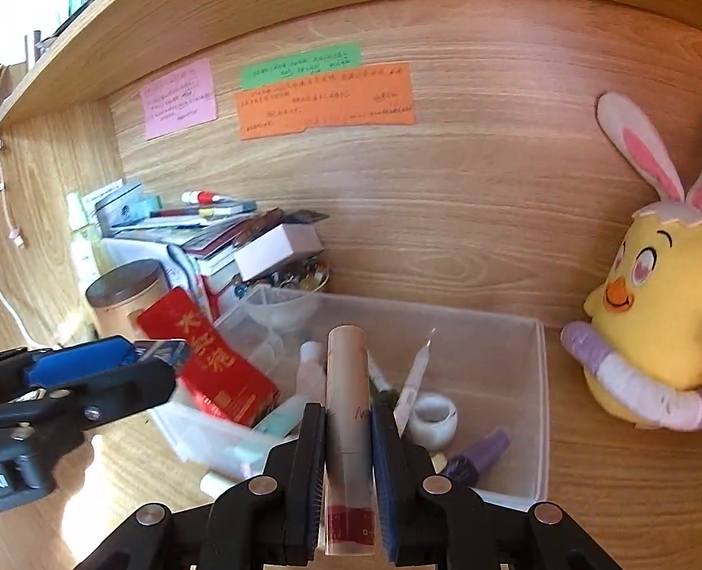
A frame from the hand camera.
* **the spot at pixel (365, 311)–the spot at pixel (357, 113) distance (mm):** 201
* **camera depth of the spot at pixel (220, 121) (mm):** 400
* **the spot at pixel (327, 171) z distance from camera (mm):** 384
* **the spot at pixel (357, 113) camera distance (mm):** 341
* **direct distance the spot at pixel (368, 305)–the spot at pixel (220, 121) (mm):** 301
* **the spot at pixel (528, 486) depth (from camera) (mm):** 144
